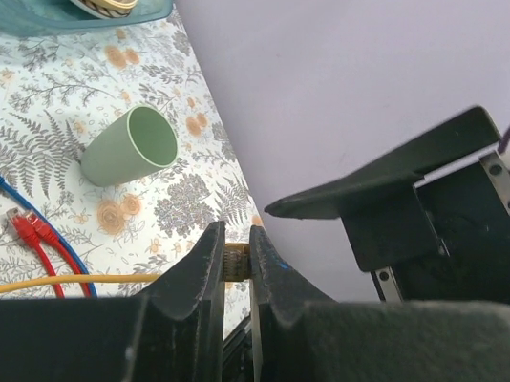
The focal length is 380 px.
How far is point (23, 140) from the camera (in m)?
0.407
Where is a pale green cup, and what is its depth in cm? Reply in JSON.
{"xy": [129, 149], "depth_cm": 40.0}
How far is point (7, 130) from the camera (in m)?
0.395
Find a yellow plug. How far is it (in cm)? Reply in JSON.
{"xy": [237, 260], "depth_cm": 13.0}
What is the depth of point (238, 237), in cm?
70.0
